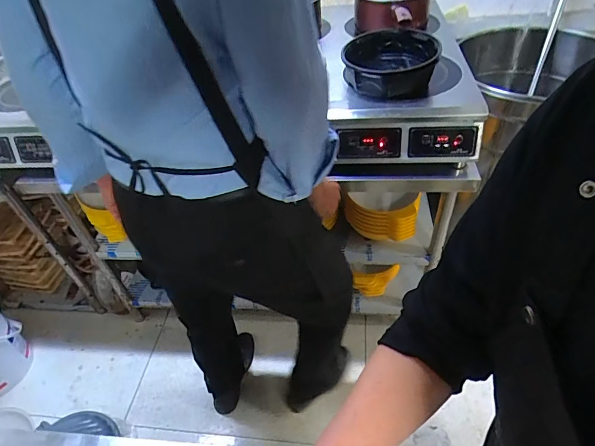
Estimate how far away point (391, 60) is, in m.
0.885
